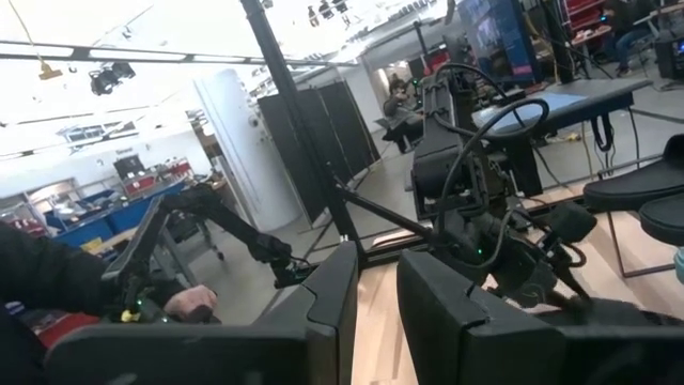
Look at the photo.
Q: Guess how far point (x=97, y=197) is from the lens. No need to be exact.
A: Depth: 14 feet.
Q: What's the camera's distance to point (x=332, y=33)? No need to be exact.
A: Estimated at 16 feet.
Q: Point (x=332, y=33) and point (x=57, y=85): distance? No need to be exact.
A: My estimate is 11 feet.
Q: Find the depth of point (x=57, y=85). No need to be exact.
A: I'd say 13 feet.
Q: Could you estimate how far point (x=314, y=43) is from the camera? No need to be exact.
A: Maybe 16 feet.
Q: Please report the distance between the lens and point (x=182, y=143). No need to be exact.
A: The depth is 16 feet.
